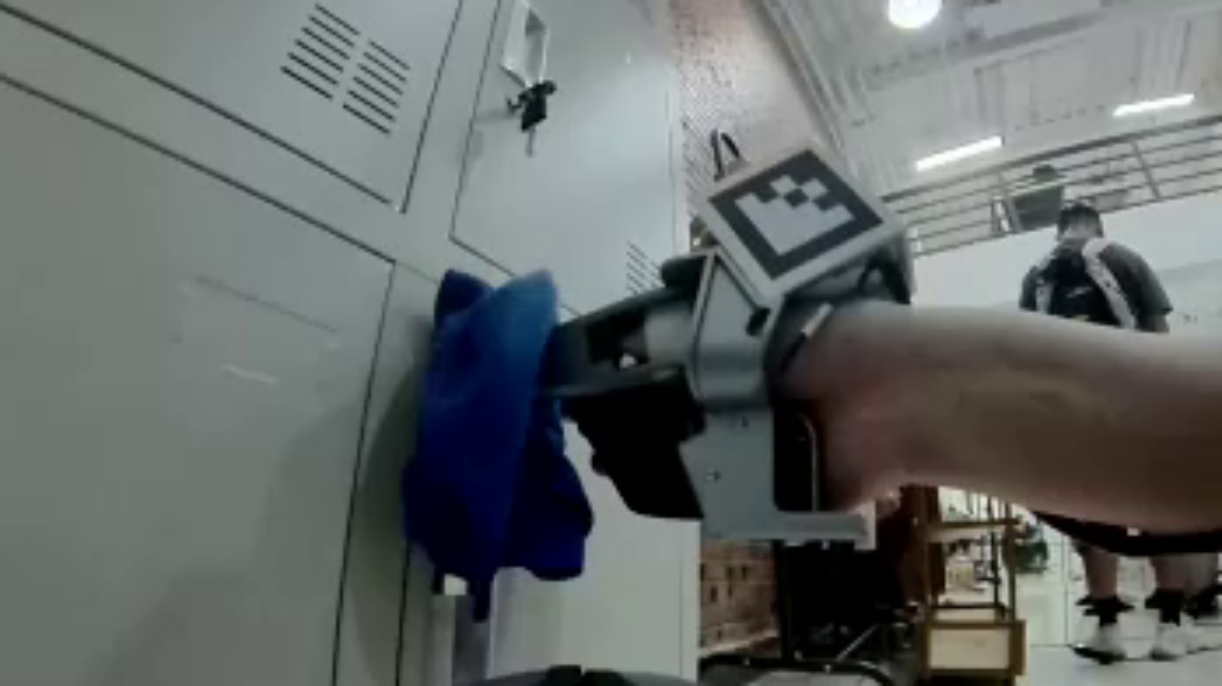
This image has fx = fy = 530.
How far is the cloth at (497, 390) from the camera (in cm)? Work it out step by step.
Physical span: about 12.4 cm
Endpoints: (497, 288), (497, 572)
Apparent span = 572 - 288 = 284 px
Distance = focal length * physical span / apparent span = 530 * 12.4 / 284 = 23.1 cm
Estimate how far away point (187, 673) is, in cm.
15.2
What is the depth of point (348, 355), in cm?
22.5
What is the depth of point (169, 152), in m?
0.167
